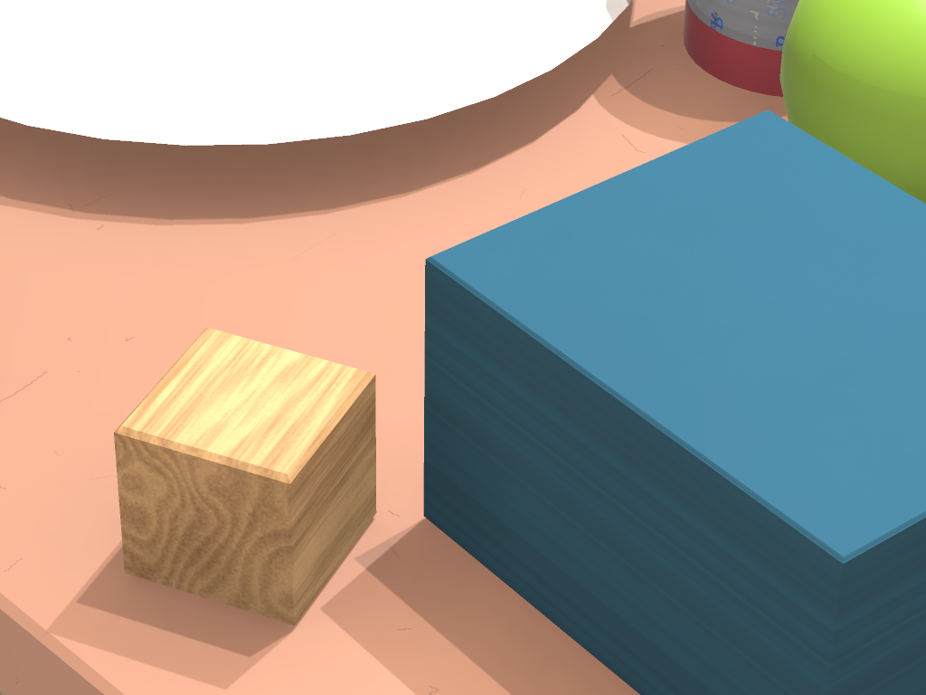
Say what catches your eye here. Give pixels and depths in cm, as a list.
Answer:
- cube (248, 474): 58.4 cm

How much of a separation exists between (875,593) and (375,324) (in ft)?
0.67

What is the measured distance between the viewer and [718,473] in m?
0.54

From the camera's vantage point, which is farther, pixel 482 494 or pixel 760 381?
pixel 482 494

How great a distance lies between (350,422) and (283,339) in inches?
3.60

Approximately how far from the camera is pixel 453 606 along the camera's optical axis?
61.2 centimetres

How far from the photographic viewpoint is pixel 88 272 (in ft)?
2.34

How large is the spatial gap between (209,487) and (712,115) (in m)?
0.25

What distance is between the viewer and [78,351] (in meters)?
0.69

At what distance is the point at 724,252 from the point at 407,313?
12.8cm

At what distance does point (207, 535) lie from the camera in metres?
0.60

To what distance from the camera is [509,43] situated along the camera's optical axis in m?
0.79

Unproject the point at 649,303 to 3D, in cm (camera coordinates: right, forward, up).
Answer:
(3.9, 58.0, 0.9)

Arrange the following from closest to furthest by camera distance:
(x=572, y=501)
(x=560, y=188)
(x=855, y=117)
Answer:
1. (x=572, y=501)
2. (x=855, y=117)
3. (x=560, y=188)

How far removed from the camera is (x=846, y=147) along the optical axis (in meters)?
0.71

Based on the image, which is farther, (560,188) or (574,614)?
(560,188)

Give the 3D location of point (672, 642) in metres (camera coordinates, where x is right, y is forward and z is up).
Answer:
(0.043, 0.571, -0.061)

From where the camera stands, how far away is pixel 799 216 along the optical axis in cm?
60.7
